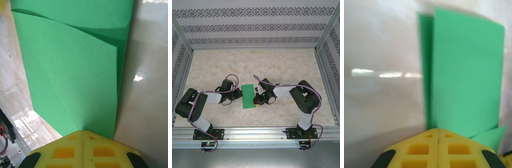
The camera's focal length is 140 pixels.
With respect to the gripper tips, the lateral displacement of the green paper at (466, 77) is 2.1 cm to the right.
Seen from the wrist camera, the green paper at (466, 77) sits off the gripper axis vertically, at 3.1 cm up.
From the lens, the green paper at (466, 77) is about 10.6 cm away.
